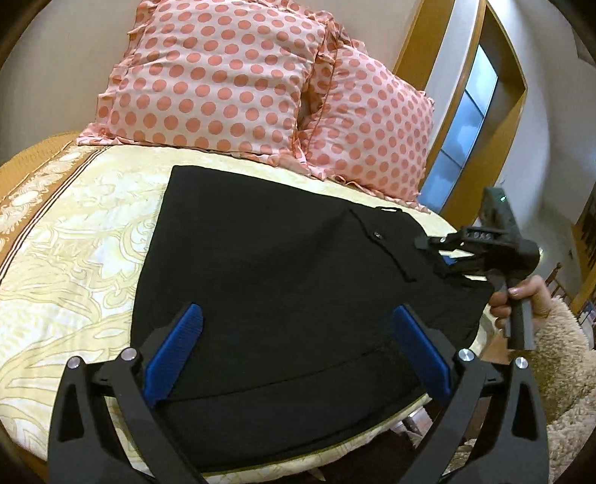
Operator: Quick one: the black pants at (292, 298) nearer the lens than the surface at (141, 324)? Write 1 for yes and 0 for no.
Robot: 0
Operator: In this photo, does the surface at (259, 173) lie less than 700 millimetres from the point the shot was taken from? Write 1 for yes and 0 for no.
Robot: 1
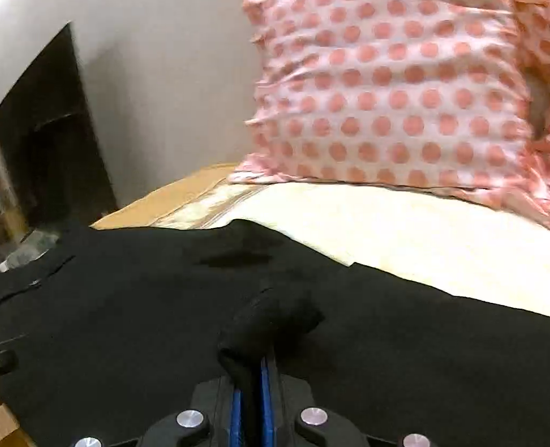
Operator: Quick one: the cream sheet at (438, 248) nearer the lens than the pants at (438, 381)? Write 1 for yes and 0 for no.
Robot: 0
Operator: In this photo, does the surface at (143, 218) lie less than 700 millimetres from the point the shot was taken from? Write 1 for yes and 0 for no.
Robot: 1
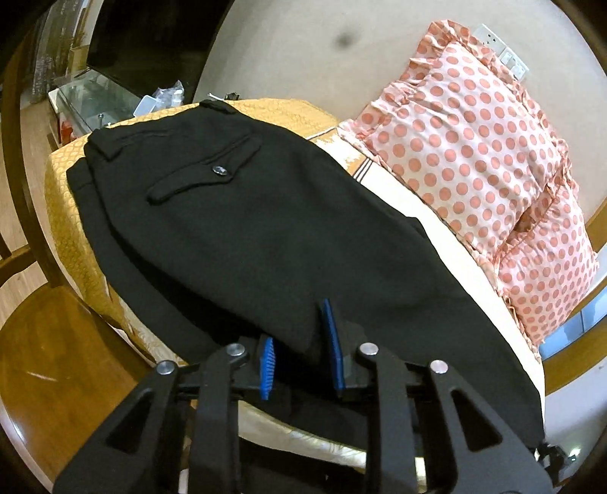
Operator: Quick one: the surface at (178, 281) nearer the lens than the surface at (331, 202)? Write 1 for yes and 0 for no.
Robot: 1
Operator: In this photo, does the surface at (343, 419) lie less than 50 millimetres from the point the shot was taken from? Write 1 for yes and 0 for no.
Robot: 0
